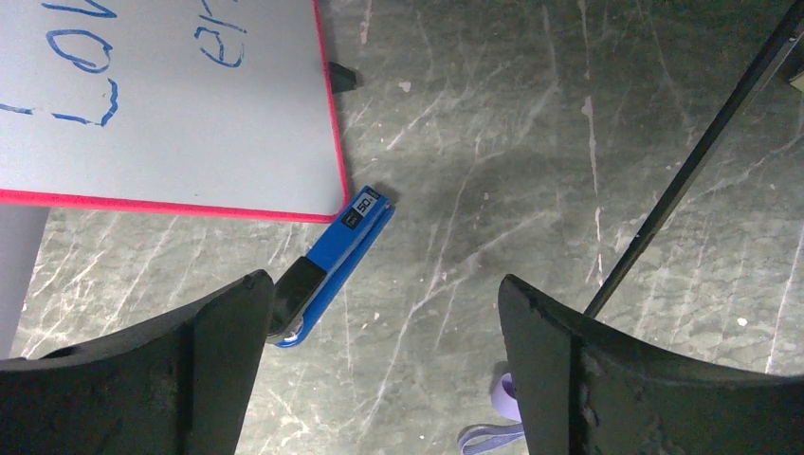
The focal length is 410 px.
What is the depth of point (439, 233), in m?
0.366
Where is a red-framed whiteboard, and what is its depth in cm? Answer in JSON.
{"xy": [161, 104], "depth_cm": 25.6}
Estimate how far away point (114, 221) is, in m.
0.372
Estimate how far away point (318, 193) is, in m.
0.331
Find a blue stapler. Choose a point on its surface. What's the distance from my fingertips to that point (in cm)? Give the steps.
Where the fingertips would meet: pixel (384, 278), depth ≈ 14.9 cm
Blue stapler: pixel (334, 263), depth ≈ 31.3 cm
Forward = object depth − fingertip depth = 31.3 − 14.9 = 16.4 cm
Right of the fingertips ≈ -4.5 cm
Down from the fingertips ≈ 0.8 cm
Total distance = √(forward² + right² + down²) = √(16.4² + (-4.5)² + 0.8²) = 17.0 cm
